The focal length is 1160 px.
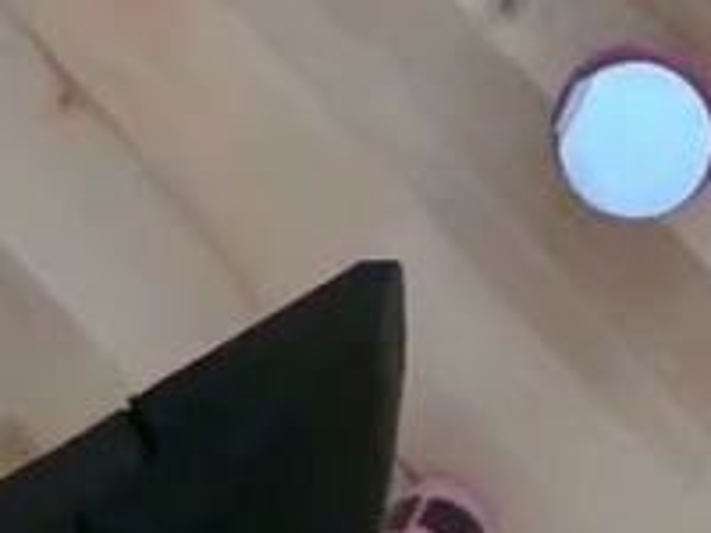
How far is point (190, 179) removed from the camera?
322mm

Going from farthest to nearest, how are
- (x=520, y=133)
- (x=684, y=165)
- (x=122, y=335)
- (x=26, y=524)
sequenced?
(x=122, y=335) → (x=520, y=133) → (x=684, y=165) → (x=26, y=524)

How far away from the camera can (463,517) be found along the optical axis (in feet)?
0.99

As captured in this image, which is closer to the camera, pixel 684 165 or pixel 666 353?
pixel 684 165

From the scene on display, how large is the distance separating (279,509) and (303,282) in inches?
9.54

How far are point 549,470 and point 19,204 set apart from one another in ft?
0.52

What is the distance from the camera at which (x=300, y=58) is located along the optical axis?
30.8 centimetres

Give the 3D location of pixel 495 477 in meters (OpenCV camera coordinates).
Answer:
(0.039, 0.056, 0.315)

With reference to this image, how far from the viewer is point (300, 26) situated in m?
0.31

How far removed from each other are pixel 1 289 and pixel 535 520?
0.16 m

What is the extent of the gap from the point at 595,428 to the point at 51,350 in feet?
0.49

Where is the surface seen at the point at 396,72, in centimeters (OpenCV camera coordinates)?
(1.1, -5.1, 30.3)

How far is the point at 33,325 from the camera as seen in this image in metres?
0.34

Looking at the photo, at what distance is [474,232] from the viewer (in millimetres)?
305

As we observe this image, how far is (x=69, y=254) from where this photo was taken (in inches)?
13.13

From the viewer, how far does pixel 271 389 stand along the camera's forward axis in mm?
80

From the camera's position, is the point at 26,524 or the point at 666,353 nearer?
the point at 26,524
